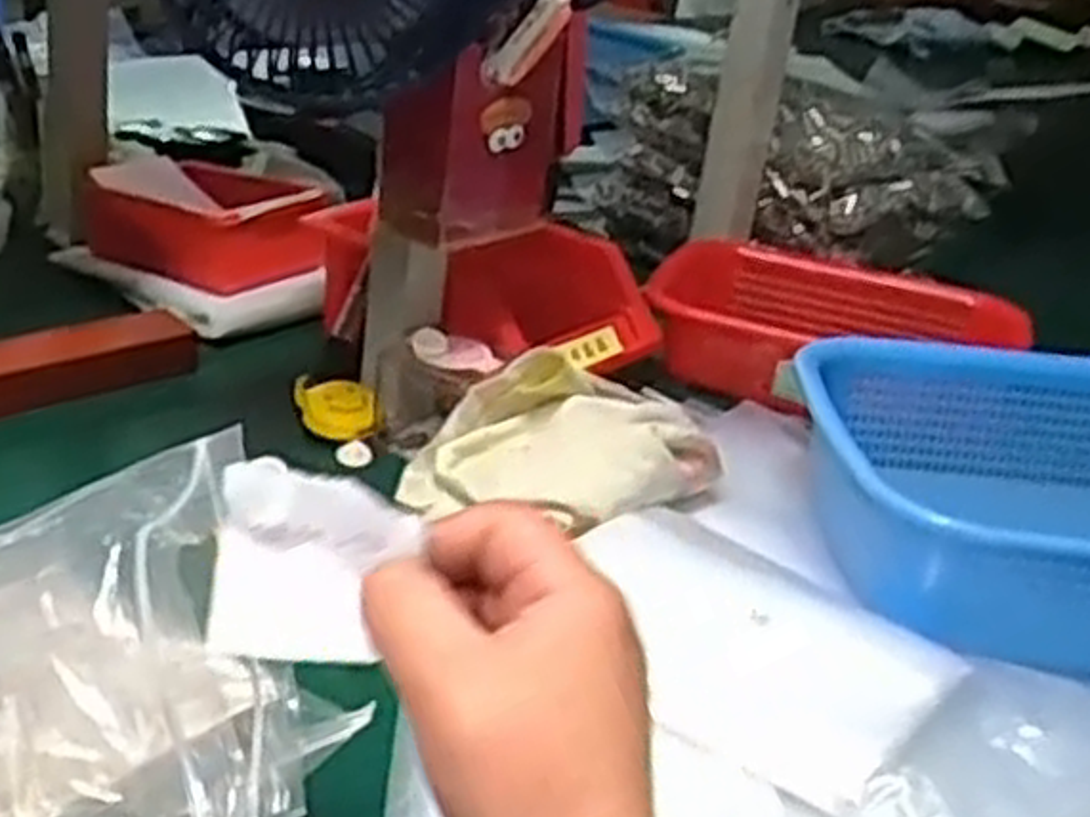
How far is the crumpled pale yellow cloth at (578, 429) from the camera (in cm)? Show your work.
Endpoints: (427, 441), (721, 471)
Physical span ≈ 14.5 cm
Apparent span = sqrt((721 - 427)^2 + (471 - 441)^2) = 296 px
Focal length ≈ 1400 px
Distance = focal length * physical span / apparent span = 1400 * 14.5 / 296 = 68.6 cm
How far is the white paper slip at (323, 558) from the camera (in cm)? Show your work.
Endpoints: (215, 554), (419, 554)
Physical span ≈ 5.7 cm
Apparent span = 419 - 215 = 204 px
Distance = focal length * physical span / apparent span = 1400 * 5.7 / 204 = 39.1 cm
